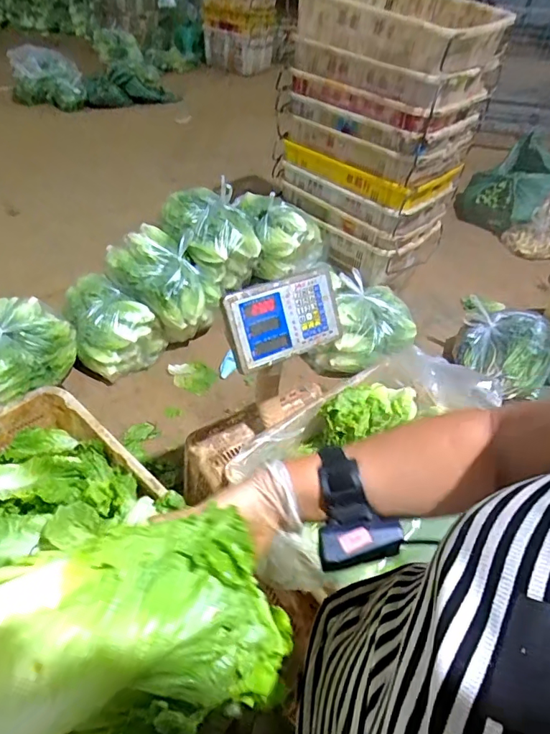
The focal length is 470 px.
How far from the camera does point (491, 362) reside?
178.4 centimetres

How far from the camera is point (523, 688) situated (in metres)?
0.183

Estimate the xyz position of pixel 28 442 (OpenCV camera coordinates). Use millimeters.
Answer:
(-659, 200, 1259)

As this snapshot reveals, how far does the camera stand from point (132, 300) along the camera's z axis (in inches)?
65.98

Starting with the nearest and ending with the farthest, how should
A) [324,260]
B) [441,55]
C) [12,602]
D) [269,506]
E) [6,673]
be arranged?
[6,673]
[12,602]
[269,506]
[441,55]
[324,260]

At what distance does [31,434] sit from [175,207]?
0.961 m

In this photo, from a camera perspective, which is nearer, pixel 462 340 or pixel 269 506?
pixel 269 506

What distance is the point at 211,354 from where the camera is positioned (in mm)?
1930

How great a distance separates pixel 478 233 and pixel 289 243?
1.294 meters

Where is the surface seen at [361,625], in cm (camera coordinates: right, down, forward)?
(7.0, 20.8, 38.0)

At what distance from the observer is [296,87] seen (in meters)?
1.709

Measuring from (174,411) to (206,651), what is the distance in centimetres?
144.9

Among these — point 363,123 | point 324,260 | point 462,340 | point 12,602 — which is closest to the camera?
point 12,602

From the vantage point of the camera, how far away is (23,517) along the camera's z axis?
0.911 m

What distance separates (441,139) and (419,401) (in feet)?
3.719

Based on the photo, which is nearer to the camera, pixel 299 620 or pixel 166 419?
pixel 299 620

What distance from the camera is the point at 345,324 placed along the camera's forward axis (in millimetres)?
1758

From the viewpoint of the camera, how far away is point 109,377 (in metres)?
1.703

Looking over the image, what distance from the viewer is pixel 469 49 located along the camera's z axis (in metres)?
1.490

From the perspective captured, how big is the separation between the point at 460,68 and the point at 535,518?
1.697 metres

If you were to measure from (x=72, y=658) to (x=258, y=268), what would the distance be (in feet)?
5.844

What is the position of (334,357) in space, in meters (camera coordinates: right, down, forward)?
(0.226, -0.037, 1.798)
